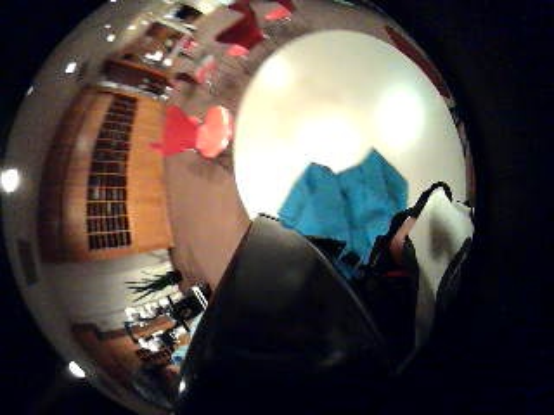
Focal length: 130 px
1. How far apart are the surface at (187, 230) and the surface at (146, 178) in real space, point to point, in metres? Just the number.
1.42
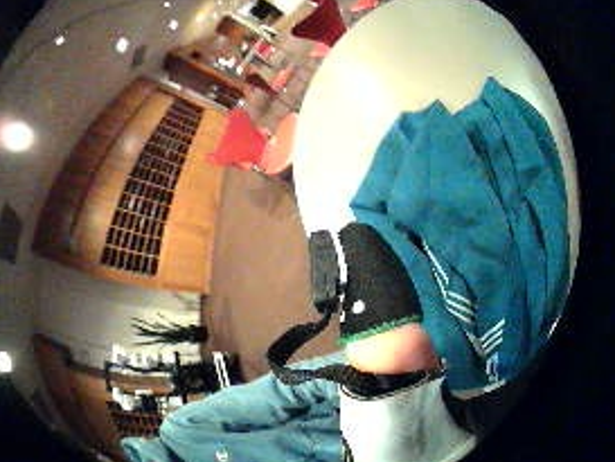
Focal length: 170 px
2. How far apart are the surface at (192, 258) and the surface at (181, 307) in real space, point to point, in metres? Just the number.
0.86
